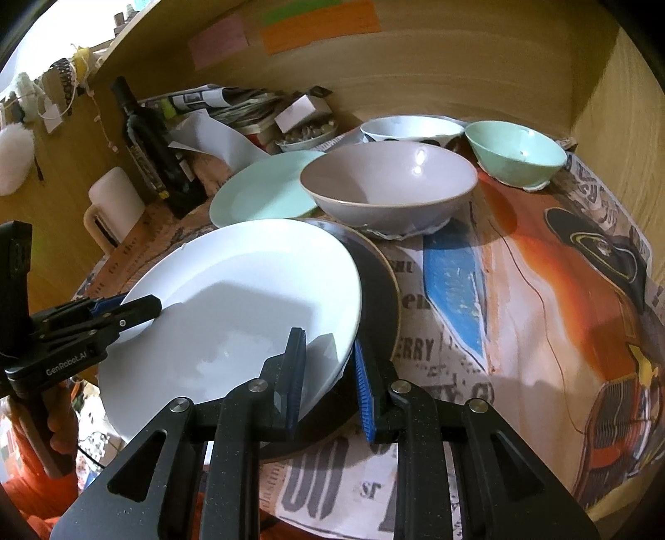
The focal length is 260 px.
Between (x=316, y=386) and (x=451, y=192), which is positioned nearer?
(x=316, y=386)

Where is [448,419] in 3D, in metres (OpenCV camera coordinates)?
(0.039, 0.046, 0.065)

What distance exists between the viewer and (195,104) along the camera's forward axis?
0.316 meters

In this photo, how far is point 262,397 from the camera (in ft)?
0.244

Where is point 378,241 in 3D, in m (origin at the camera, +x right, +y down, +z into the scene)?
(0.046, -0.030, 0.222)

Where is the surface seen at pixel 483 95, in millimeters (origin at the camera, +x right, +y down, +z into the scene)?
(246, -282, 270)

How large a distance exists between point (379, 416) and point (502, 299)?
5.43 inches

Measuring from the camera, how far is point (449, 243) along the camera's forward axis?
0.663ft

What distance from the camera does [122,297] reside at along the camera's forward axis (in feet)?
0.572

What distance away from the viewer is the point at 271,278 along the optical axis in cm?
18.2

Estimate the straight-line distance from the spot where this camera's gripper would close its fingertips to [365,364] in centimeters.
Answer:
3.8

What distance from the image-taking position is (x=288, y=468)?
0.116 meters

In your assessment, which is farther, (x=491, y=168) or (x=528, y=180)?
(x=491, y=168)

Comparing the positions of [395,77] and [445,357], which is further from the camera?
[395,77]

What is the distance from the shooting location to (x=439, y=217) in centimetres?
17.0

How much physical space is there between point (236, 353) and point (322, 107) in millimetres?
394

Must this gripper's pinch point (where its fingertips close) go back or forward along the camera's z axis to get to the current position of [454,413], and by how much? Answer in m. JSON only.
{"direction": "back", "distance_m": 0.062}

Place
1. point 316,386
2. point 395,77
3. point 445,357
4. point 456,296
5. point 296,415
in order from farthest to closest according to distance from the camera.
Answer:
point 395,77, point 456,296, point 445,357, point 316,386, point 296,415

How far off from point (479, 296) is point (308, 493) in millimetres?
168

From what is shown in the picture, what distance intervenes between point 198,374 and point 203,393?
15mm

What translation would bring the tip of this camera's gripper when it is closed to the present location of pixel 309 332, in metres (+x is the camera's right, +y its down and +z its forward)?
(-0.010, -0.005, 0.010)

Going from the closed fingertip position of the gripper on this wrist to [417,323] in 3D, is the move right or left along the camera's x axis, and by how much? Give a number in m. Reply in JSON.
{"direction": "right", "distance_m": 0.058}

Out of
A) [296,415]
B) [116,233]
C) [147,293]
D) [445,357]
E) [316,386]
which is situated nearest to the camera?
[296,415]

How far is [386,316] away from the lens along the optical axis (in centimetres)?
14.1

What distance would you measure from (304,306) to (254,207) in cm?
21.1

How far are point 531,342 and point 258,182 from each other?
379mm

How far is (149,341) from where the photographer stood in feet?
0.527
